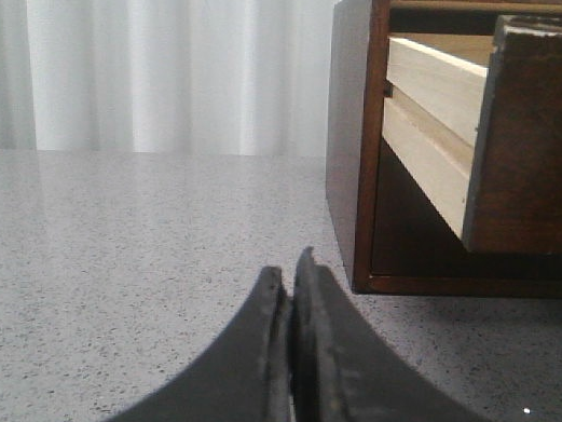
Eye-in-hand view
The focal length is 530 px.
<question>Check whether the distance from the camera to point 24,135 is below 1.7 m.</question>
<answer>Yep</answer>
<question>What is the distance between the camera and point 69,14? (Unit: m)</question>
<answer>0.723 m</answer>
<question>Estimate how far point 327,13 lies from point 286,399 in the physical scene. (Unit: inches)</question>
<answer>28.2 in</answer>
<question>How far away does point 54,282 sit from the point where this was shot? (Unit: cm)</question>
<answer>39.1 cm</answer>
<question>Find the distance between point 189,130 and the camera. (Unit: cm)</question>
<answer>78.4 cm</answer>
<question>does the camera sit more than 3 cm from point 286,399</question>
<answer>Yep</answer>
